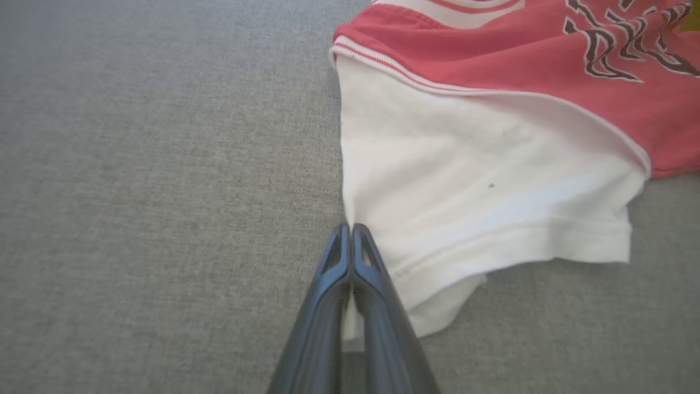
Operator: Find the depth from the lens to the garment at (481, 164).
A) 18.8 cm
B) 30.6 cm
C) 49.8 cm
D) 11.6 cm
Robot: D
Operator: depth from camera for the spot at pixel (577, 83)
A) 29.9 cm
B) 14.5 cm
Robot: B
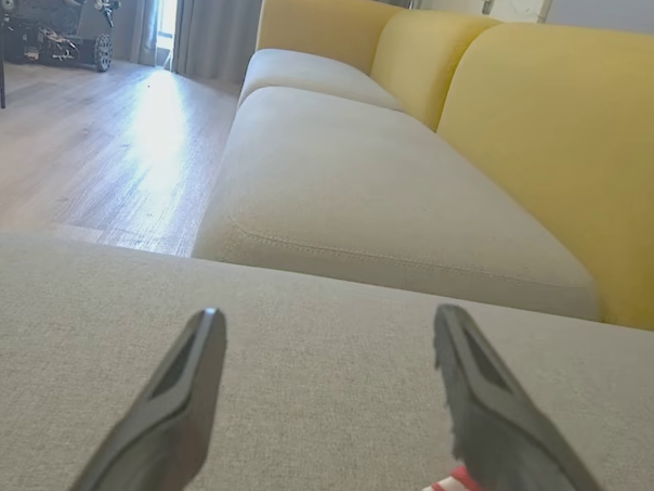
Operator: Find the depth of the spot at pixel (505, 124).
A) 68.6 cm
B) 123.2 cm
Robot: B
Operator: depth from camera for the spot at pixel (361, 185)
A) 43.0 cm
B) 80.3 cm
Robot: B
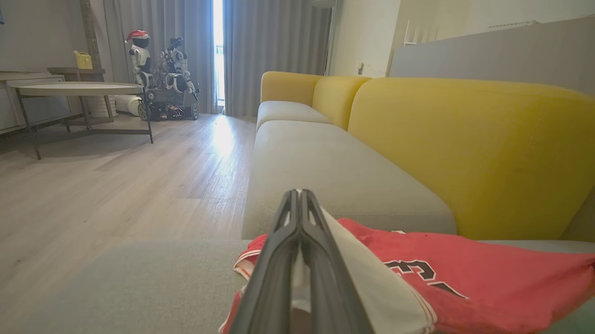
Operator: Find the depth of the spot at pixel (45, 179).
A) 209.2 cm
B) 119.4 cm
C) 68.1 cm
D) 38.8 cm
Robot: B
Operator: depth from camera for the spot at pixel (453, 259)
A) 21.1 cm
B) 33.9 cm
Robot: B
